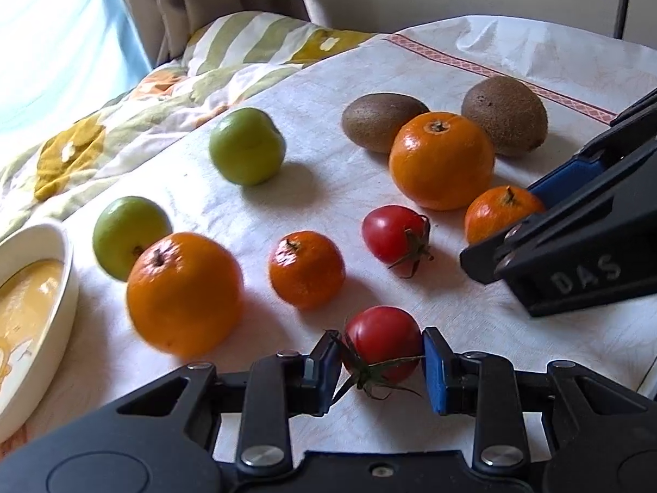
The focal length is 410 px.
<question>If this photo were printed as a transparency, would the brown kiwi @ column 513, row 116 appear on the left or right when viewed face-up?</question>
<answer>Right</answer>
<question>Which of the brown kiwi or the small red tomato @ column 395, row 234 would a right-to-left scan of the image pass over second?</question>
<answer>The small red tomato</answer>
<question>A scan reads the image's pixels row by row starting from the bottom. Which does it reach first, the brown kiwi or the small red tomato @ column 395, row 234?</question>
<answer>The small red tomato</answer>
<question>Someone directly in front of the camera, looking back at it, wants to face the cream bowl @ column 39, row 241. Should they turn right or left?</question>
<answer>Right</answer>
